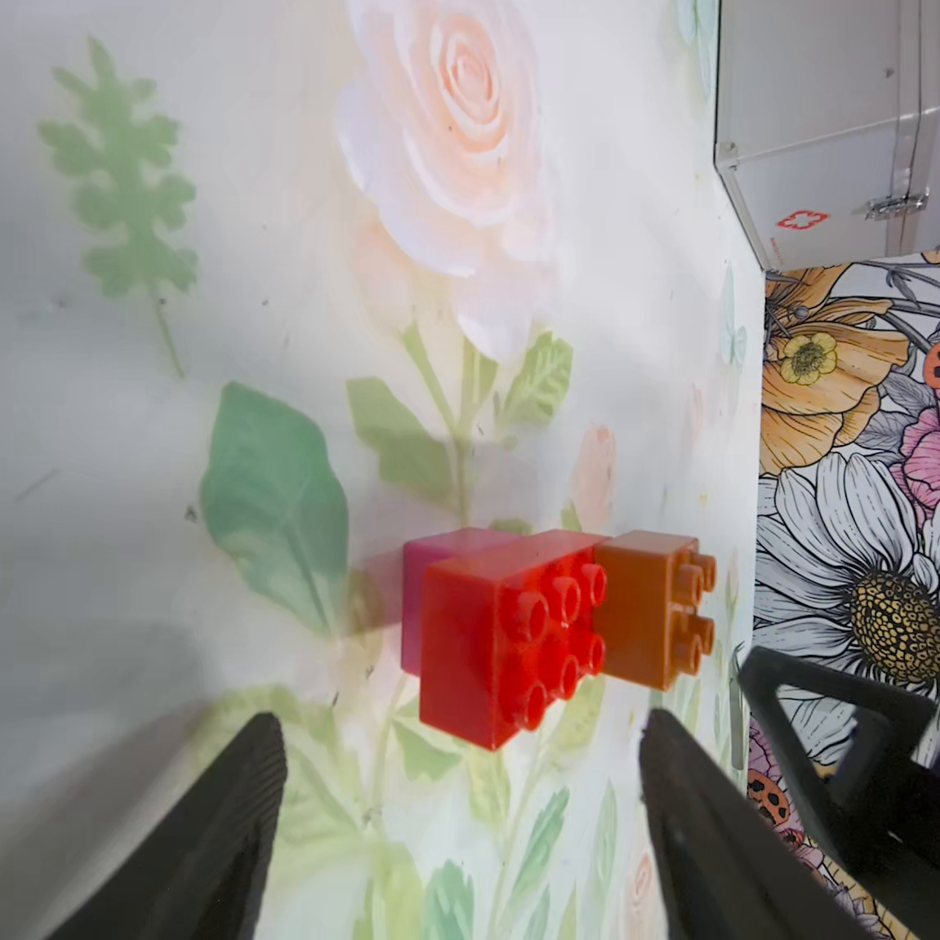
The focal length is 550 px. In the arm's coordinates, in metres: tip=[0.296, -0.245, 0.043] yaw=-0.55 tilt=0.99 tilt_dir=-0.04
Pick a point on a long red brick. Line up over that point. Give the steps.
Long red brick: pixel (505, 639)
Where the gripper would land: (319, 676)
Gap right in the image ≈ 0.016 m
Gap up in the image ≈ 0.012 m
Image right, in the arm's axes = (cos(yaw), sin(yaw)) = (cos(-0.55), sin(-0.55)) = (0.853, -0.523)
Image up, in the arm's axes = (-sin(yaw), cos(yaw)) = (0.523, 0.853)
Move = gap right × image right + gap up × image up = 0.016 × (0.853, -0.523) + 0.012 × (0.523, 0.853) = (0.020, 0.002) m
New position = tip + move = (0.296, -0.245) + (0.020, 0.002) = (0.316, -0.243) m
Length of the move = √(0.020² + 0.002²) = 0.02010 m
Lined up to begin with (within 0.02 m)? 0.02010 ≥ 0.02, so no
